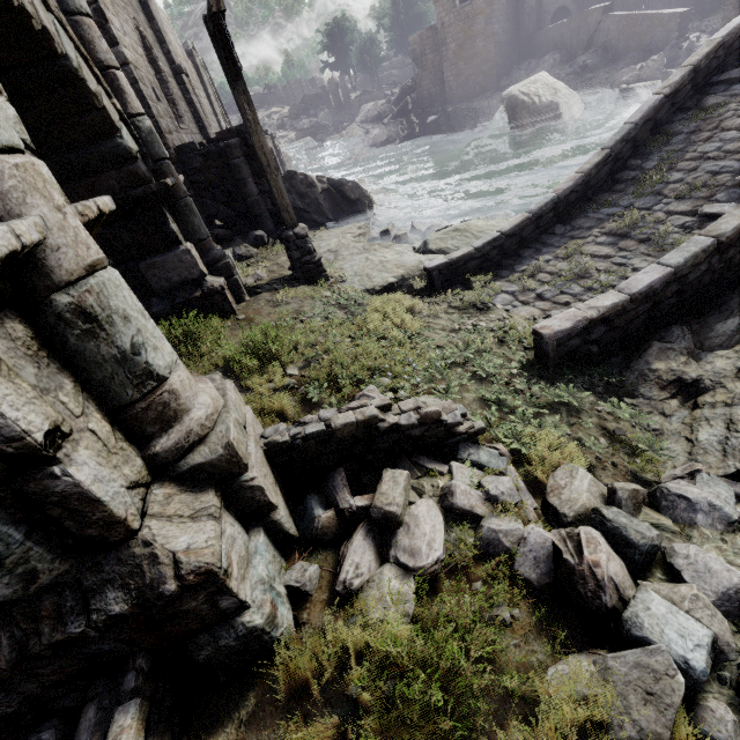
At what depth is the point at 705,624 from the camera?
238 cm

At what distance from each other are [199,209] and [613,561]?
12038 millimetres

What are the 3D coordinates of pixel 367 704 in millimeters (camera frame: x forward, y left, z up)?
(2258, 18, -2043)

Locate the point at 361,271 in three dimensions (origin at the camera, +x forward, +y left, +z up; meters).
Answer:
(9.52, 0.22, 2.54)

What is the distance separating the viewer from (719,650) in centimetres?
234

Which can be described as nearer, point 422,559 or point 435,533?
point 422,559

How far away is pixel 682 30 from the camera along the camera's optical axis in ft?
75.2

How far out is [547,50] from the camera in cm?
3312

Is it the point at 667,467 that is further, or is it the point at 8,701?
the point at 667,467

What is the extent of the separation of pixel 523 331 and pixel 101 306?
5.57m

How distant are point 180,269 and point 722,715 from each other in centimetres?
783

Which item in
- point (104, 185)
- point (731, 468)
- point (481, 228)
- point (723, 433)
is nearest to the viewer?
point (731, 468)

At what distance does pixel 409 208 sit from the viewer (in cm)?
1709

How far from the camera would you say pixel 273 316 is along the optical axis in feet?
22.7

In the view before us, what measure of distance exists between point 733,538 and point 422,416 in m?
2.78

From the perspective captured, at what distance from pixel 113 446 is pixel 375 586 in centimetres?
202

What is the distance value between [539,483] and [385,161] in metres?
36.7

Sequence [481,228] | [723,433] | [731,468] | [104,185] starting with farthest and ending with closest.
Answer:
1. [481,228]
2. [104,185]
3. [723,433]
4. [731,468]

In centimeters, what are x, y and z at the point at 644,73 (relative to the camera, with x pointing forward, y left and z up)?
(2252, -1671, 1805)

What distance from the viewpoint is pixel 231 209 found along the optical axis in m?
11.1

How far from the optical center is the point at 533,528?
9.62 feet

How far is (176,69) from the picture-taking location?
16.1 m

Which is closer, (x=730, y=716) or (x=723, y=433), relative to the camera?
(x=730, y=716)
